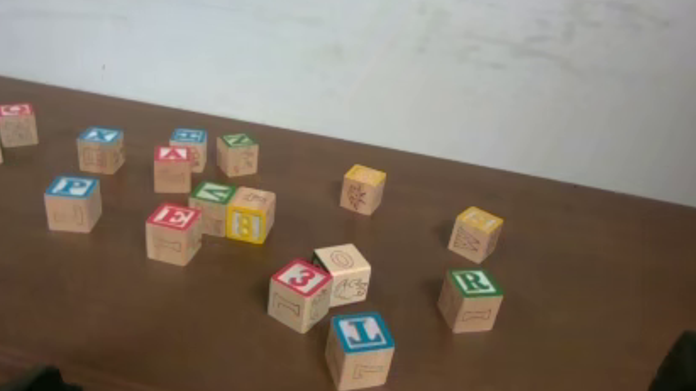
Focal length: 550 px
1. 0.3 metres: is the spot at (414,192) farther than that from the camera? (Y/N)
Y
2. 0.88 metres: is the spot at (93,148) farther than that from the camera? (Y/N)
N
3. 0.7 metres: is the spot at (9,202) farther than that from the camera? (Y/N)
N
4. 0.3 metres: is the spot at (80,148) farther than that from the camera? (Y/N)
Y
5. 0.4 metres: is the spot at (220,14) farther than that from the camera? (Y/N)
Y
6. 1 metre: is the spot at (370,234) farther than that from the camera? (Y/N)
N
